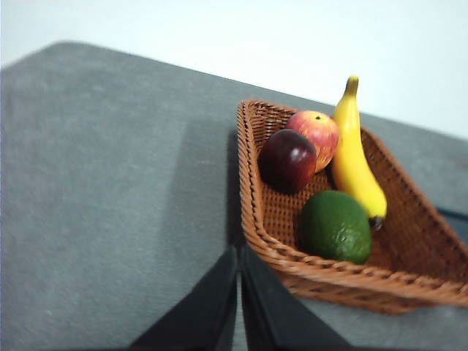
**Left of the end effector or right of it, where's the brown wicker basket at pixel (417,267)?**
right

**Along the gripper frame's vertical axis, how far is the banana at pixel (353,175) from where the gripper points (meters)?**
0.060 down

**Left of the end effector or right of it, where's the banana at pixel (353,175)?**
right

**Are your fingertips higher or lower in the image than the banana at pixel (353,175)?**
Lower

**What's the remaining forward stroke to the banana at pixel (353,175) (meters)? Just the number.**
0.245

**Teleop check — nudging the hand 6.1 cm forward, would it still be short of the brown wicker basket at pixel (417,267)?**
Yes

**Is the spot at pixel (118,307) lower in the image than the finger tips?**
Yes

